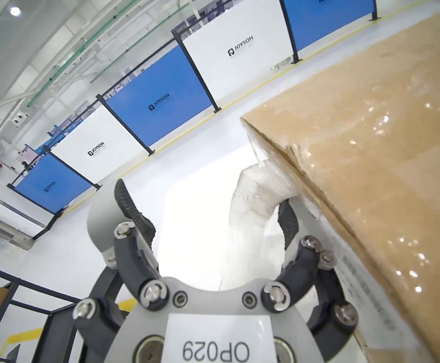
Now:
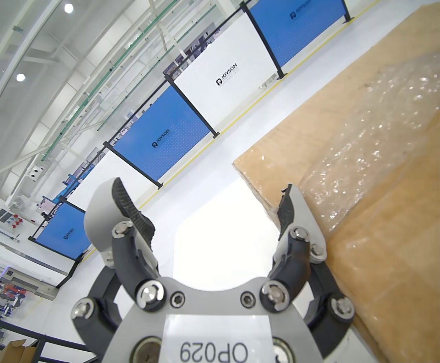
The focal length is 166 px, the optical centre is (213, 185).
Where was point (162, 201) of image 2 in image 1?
[152, 169]
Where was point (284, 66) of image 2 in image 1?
[301, 51]
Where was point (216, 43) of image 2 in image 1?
[235, 9]
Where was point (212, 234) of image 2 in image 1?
[205, 195]
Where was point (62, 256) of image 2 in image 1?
[41, 209]
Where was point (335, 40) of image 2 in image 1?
[357, 35]
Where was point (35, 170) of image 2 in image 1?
[20, 116]
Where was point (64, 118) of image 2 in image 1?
[56, 63]
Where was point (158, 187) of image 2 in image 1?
[149, 154]
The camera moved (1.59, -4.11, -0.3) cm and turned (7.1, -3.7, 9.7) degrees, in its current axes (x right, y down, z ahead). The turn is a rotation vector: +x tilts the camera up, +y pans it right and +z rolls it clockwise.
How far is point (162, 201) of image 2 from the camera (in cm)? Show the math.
Match in image 1: (152, 169)
Lens distortion: small
With the camera's turn undone = (152, 169) rotated by (-7.1, 3.7, -9.7) degrees = (164, 199)
Disparity in x = 164 − 162 = 2 px, too small to triangulate
Depth by eye ≈ 260.9 cm
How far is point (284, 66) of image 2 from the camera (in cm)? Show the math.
Match in image 1: (301, 51)
Lens distortion: too large to triangulate
Depth by eye ≈ 271.4 cm
